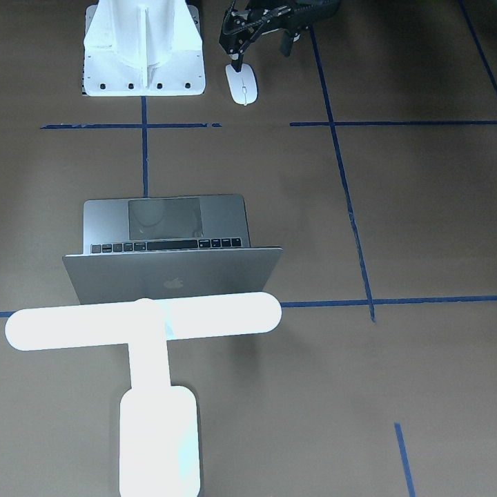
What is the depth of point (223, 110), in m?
1.02
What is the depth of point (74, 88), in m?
1.03
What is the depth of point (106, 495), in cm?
72.0
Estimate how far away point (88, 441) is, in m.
0.75
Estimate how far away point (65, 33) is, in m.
1.09
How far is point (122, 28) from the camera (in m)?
0.97
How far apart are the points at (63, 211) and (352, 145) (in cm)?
61.2
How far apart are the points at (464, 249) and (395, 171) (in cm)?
20.2
